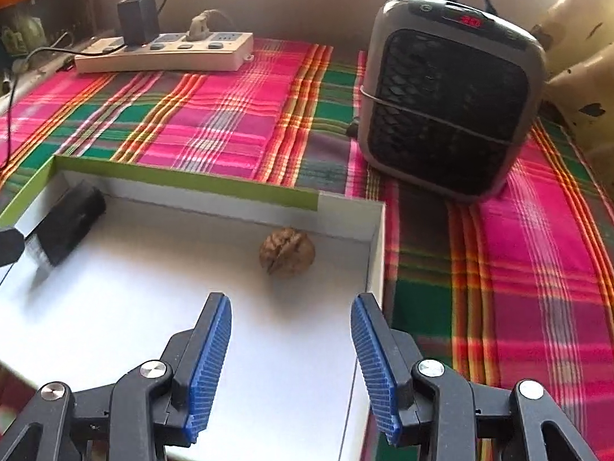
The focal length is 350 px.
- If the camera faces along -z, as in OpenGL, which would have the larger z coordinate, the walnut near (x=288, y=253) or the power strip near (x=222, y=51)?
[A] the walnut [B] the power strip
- [A] the walnut
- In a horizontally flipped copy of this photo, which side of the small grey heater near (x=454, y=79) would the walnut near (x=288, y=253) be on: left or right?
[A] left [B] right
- [B] right
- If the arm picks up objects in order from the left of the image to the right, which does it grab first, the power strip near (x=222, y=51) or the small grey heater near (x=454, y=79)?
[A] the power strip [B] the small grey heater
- [A] the power strip
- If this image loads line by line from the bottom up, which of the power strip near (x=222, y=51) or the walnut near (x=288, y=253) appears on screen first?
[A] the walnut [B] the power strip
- [A] the walnut
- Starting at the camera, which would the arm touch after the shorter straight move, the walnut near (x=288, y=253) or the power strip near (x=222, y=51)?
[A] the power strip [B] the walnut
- [B] the walnut
